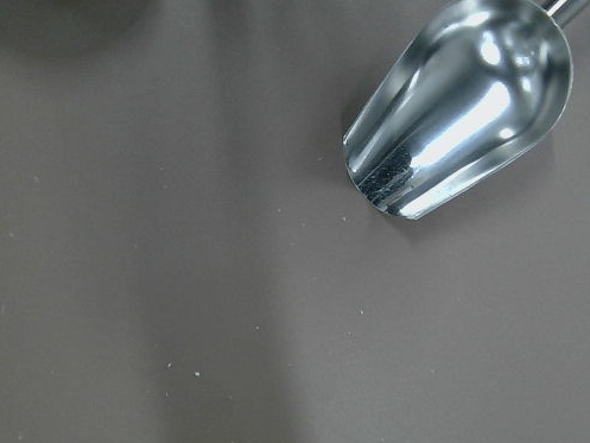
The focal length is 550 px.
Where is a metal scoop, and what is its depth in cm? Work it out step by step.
Pixel: (465, 101)
Endpoints: (430, 23), (544, 136)
Span in the image = sqrt((544 - 430)^2 + (136 - 23)^2) = 161 px
Actual span ≈ 9.7 cm
Distance = focal length * actual span / span in the image = 550 * 9.7 / 161 = 33.1 cm
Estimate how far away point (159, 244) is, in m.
0.369
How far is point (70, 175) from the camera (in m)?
0.368
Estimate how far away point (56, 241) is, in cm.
36.9
